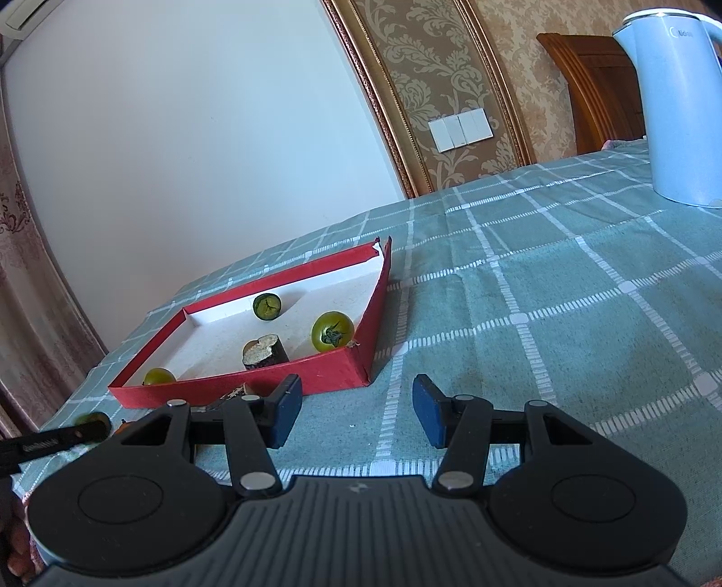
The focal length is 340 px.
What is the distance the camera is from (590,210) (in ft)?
1.002

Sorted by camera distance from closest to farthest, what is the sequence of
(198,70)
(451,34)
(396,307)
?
1. (396,307)
2. (451,34)
3. (198,70)

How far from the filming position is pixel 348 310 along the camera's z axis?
318mm

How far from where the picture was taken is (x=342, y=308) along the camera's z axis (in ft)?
1.074

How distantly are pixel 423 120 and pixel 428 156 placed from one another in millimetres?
100

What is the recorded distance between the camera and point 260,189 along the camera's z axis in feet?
2.908

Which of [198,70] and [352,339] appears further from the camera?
[198,70]

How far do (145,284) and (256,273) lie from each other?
25.09 inches

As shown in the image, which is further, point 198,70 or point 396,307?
point 198,70

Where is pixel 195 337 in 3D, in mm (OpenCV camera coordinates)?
(-218, 48, 414)

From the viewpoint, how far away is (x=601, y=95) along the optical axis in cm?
67.6

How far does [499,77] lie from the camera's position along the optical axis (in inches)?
28.56

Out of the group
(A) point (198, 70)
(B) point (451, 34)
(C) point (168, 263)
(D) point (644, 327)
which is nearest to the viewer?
(D) point (644, 327)

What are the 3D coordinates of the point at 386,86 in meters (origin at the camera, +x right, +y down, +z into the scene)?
(0.069, -0.540, 0.722)

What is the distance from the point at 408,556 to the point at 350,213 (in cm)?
94.5

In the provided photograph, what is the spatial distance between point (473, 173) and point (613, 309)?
0.764 meters

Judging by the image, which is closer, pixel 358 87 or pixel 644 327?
pixel 644 327

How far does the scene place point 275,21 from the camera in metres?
0.693

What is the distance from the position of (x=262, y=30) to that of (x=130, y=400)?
0.971 m

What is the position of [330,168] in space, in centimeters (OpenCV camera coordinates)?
(-7.8, -37.1, 88.3)

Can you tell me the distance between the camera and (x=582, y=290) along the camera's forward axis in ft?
0.672

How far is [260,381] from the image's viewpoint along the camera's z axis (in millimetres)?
221

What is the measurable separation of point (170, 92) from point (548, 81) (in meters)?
1.164
